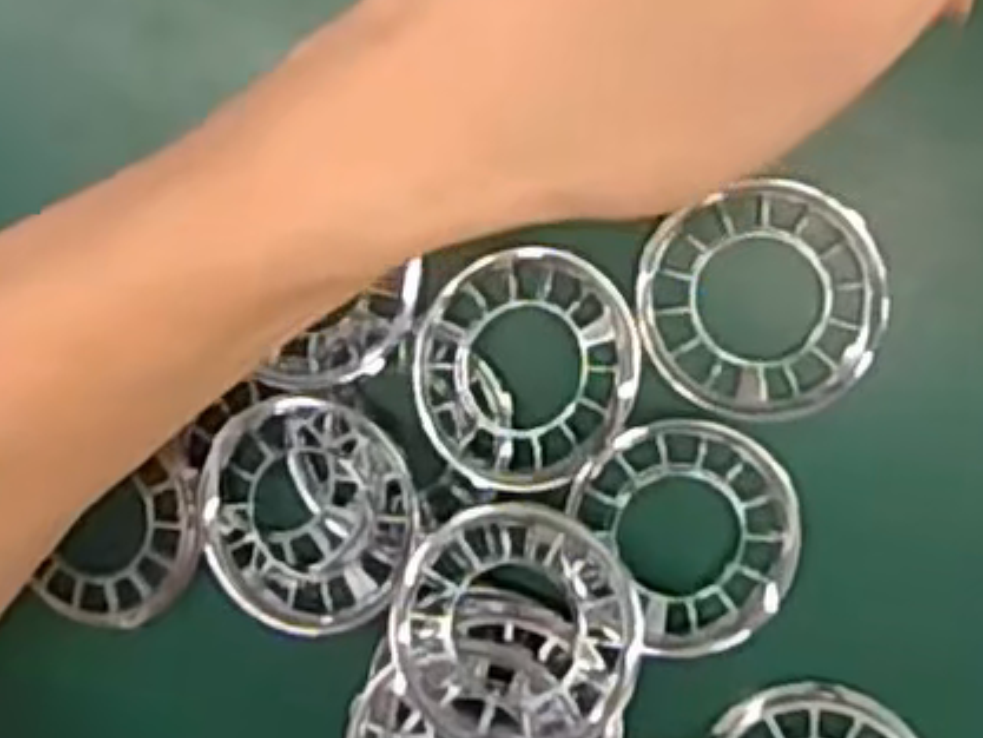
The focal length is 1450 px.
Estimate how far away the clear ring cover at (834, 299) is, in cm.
35.3
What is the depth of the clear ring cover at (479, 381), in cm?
35.4
